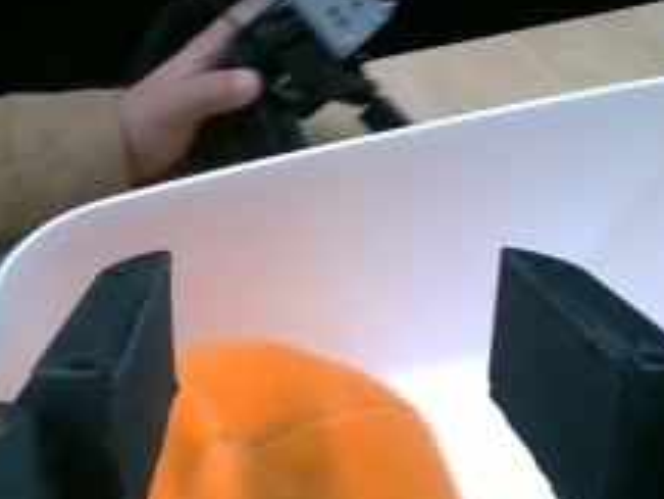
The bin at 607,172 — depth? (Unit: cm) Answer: 25.3 centimeters
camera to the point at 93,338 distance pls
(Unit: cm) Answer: 7.5 centimeters
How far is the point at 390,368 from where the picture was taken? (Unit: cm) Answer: 30.1 centimeters
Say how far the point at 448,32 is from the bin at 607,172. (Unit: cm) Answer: 127.3 centimeters
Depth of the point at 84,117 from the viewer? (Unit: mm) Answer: 361 millimeters
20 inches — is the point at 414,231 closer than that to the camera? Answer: Yes
